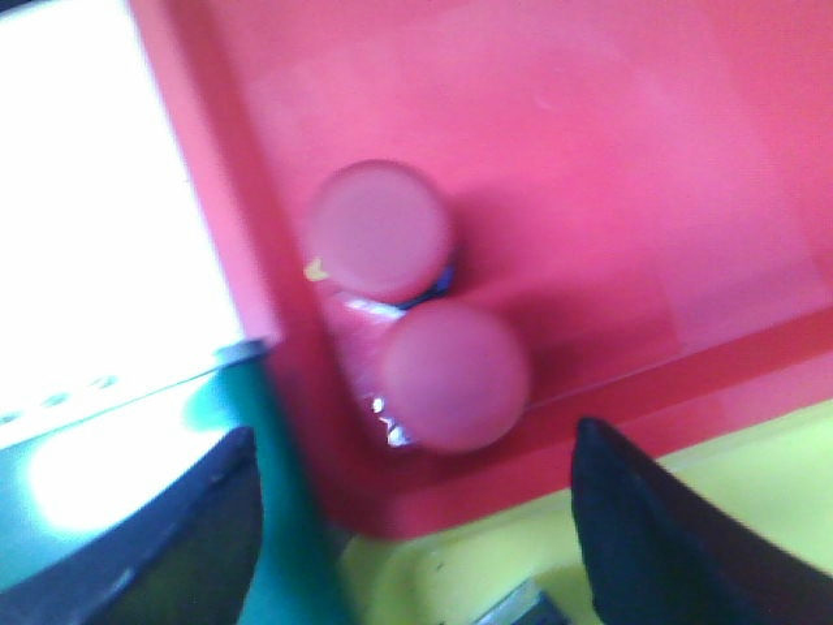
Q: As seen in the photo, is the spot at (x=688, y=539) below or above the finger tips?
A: In the photo, the spot at (x=688, y=539) is below the finger tips.
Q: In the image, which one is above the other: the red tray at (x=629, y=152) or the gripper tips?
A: In the image, the red tray at (x=629, y=152) is above the gripper tips.
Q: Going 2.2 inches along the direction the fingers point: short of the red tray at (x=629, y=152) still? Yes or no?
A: Yes.
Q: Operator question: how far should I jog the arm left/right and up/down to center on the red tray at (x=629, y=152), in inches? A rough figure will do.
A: About 3 inches to the right and 2 inches up.
